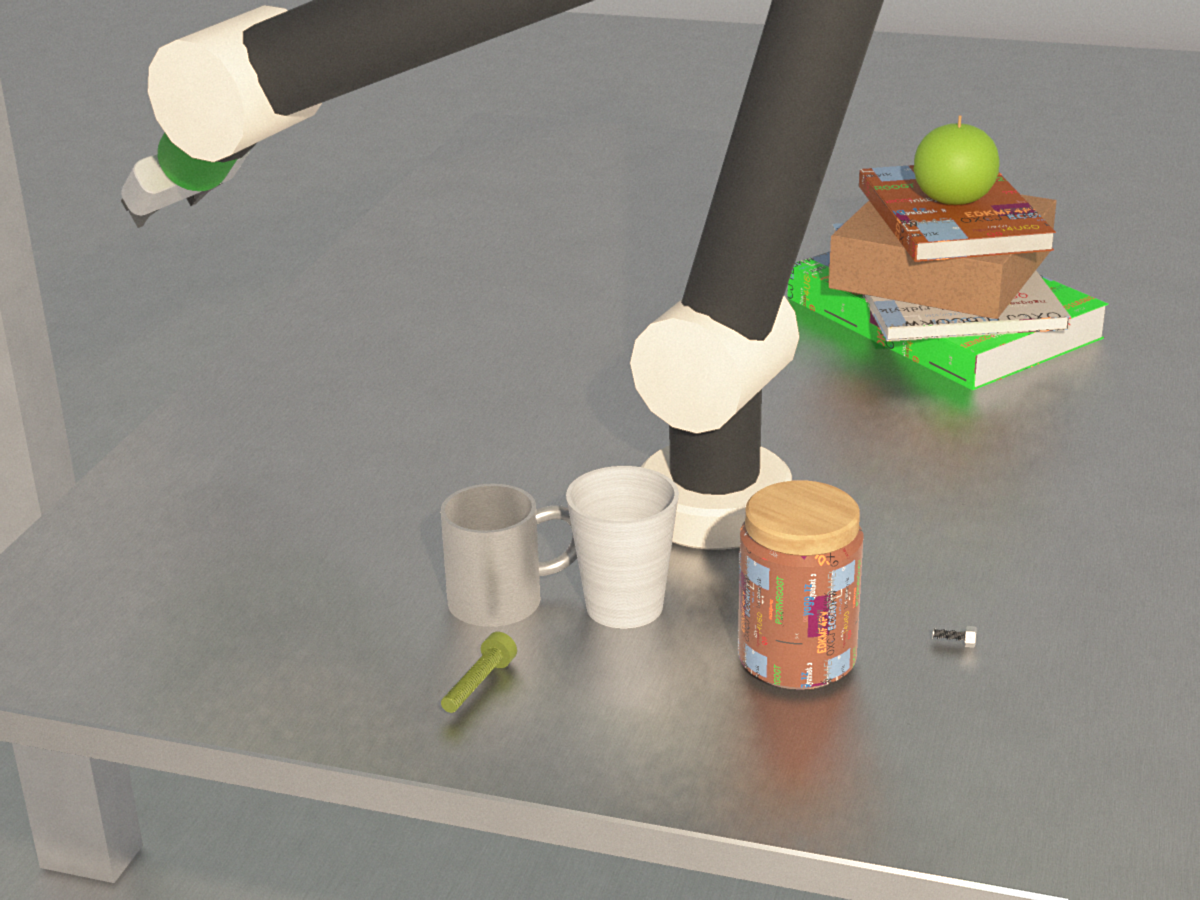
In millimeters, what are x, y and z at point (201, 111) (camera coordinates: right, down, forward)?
(-284, -241, 1315)

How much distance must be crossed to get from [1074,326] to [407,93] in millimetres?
3756

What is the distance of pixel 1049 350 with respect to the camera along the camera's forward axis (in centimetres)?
162.6

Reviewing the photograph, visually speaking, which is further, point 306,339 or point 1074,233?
point 1074,233

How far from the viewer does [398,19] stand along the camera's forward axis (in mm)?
1246

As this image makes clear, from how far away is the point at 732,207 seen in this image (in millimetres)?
1249

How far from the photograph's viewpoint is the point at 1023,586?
131.6cm

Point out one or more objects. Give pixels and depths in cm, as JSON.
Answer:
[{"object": "cup", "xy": [623, 548], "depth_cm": 123.9}, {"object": "book", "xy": [954, 224], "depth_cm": 160.3}]

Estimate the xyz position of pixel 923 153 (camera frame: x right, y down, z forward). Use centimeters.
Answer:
(28.4, -26.0, 161.7)

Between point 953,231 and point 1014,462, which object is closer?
point 1014,462

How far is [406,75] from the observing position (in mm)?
5298

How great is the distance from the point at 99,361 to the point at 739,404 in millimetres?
2654

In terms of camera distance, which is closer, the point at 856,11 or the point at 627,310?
the point at 856,11

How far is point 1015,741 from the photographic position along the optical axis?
1163mm

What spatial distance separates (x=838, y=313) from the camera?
169.9 cm

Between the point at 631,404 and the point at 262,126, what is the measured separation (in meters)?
0.41

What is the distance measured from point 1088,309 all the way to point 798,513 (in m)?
0.57

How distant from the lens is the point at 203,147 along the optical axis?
52.33 inches
